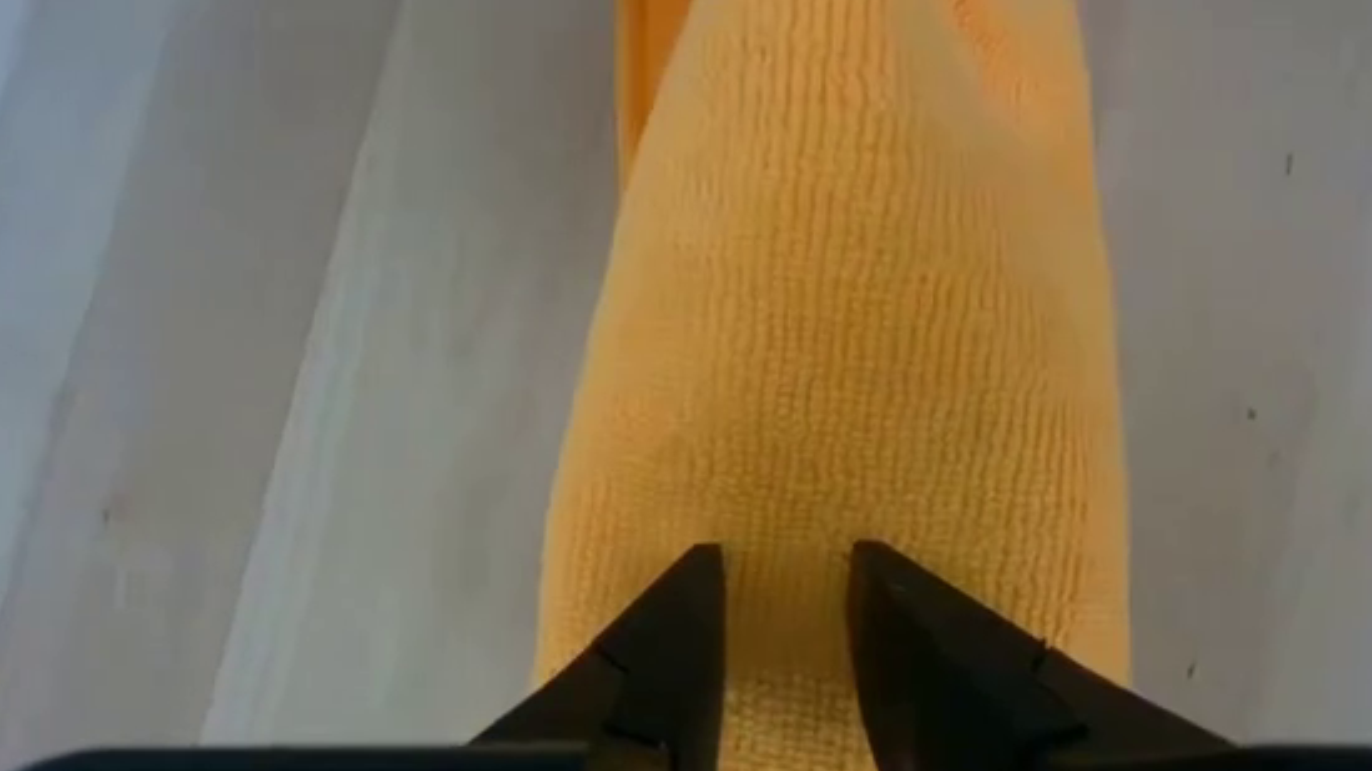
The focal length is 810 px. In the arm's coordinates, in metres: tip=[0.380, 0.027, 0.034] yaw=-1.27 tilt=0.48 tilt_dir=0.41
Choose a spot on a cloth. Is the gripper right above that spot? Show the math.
Cloth: at (866, 315)
Going straight down, the gripper lands at: (769, 577)
Error right in the image ~ 0.016 m
Error up in the image ~ 0.042 m
Image right, in the arm's axes = (cos(yaw), sin(yaw)) = (cos(-1.27), sin(-1.27)) = (0.296, -0.955)
Image up, in the arm's axes = (-sin(yaw), cos(yaw)) = (0.955, 0.296)
Move = error right * image right + error up * image up = 0.016 * (0.296, -0.955) + 0.042 * (0.955, 0.296) = (0.045, -0.003) m
Goal = tip + move = (0.380, 0.027) + (0.045, -0.003) = (0.425, 0.024) m
Distance to move = sqrt(0.045**2 + (-0.003)**2) = 0.045 m
Lined up (within 0.02 m)? 0.045 >= 0.02, so no
